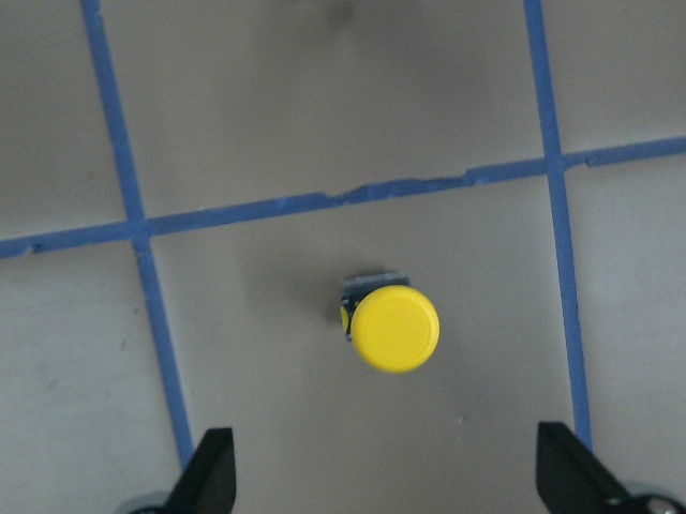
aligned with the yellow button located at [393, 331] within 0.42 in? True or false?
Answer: False
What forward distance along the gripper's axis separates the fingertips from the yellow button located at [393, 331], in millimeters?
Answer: 55 mm
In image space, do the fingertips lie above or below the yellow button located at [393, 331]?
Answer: Below
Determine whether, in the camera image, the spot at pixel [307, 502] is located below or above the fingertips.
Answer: Below
